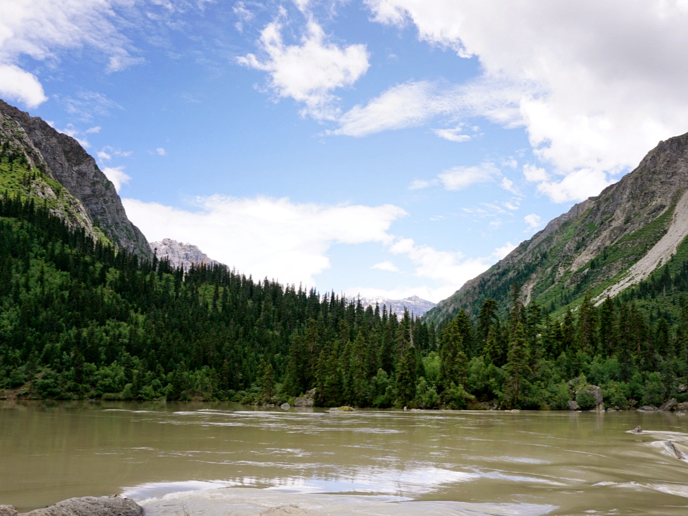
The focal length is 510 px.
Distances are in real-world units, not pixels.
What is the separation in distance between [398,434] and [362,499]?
25.6 m

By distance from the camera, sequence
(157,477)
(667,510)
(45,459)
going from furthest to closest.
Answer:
1. (45,459)
2. (157,477)
3. (667,510)

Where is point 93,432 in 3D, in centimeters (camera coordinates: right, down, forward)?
(-1954, 1392, 4217)

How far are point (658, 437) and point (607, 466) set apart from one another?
18.1m

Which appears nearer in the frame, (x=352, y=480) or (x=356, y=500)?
(x=356, y=500)

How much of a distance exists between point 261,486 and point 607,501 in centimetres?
1249

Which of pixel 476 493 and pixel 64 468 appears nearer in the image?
pixel 476 493

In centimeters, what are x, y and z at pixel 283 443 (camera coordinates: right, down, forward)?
(-396, 1261, 3446)

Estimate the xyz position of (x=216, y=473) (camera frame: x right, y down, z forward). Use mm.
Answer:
(-5447, 9418, 22469)

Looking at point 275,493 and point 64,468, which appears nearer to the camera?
point 275,493

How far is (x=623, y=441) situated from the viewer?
34460mm

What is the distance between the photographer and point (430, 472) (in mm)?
22764

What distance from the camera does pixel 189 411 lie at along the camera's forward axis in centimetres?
7954

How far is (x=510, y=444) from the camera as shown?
1351 inches

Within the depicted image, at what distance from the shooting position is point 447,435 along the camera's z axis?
1585 inches

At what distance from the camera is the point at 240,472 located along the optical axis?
22744 mm

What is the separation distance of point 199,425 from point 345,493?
119 ft

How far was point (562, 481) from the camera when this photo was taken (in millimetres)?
20248

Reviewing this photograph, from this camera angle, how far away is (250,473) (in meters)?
22.4

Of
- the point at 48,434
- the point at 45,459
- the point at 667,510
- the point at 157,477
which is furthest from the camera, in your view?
the point at 48,434

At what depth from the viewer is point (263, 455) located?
28.4 m

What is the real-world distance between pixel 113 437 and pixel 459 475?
27565mm

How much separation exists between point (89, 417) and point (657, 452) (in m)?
58.1
